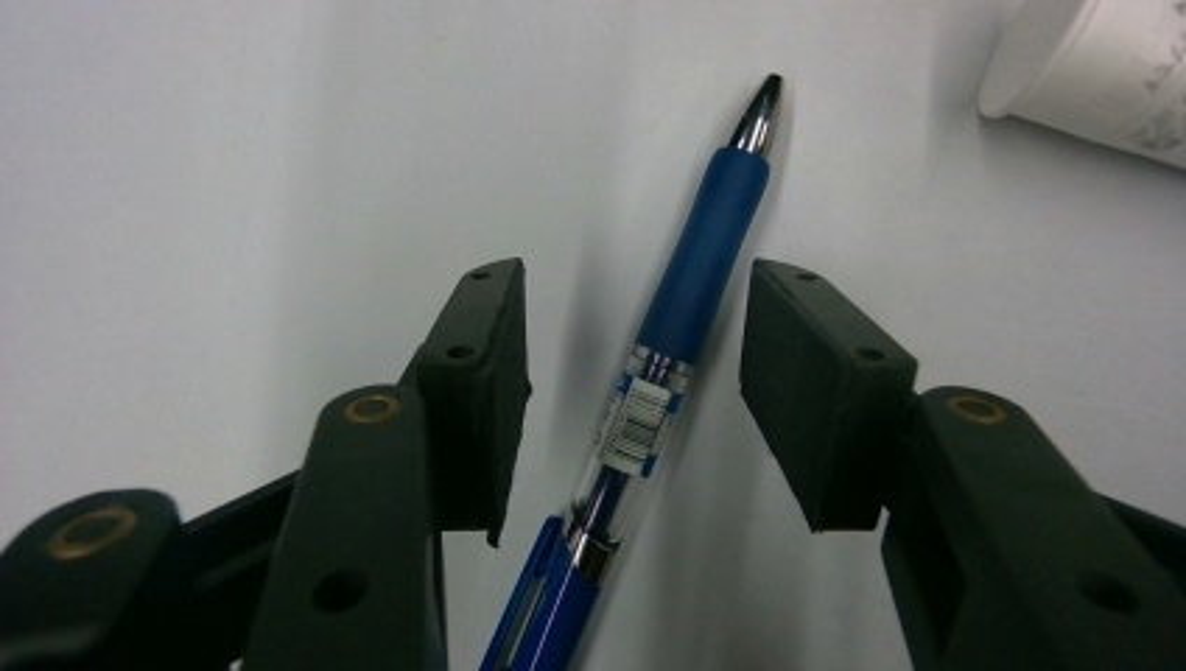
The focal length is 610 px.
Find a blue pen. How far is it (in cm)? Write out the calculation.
Pixel: (549, 608)
Endpoints: (625, 370), (684, 396)
Apparent size = √((684 - 625)² + (396 - 370)²) = 64 px
Real size ≈ 1.2 cm
Distance = focal length · real size / apparent size = 610 · 1.2 / 64 = 11.4 cm
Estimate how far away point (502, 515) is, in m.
0.09
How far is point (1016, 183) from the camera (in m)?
0.11
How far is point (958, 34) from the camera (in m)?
0.11
